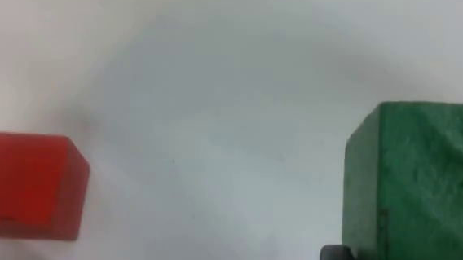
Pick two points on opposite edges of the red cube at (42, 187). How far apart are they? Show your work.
Physical size ≈ 5.9 cm
Edge pixels: (40, 238), (45, 135)
Size in pixels = √((45 − 40)² + (238 − 135)²) = 103 px
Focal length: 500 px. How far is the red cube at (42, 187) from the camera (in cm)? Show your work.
Depth = focal length × physical size / size in pixels = 500 × 5.9 / 103 = 28.6 cm
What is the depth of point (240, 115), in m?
0.341
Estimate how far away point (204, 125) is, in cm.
33.7
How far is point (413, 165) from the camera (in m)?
0.093
